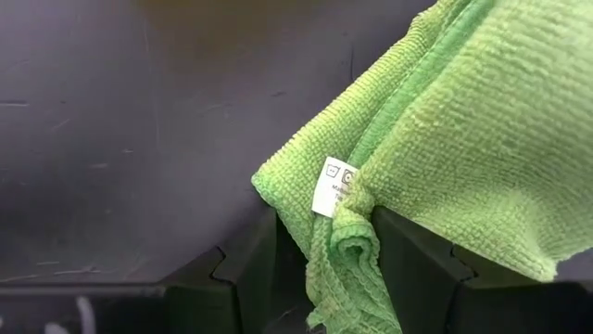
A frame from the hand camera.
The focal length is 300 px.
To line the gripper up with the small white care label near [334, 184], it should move 0.3 centimeters right and 1.4 centimeters up.
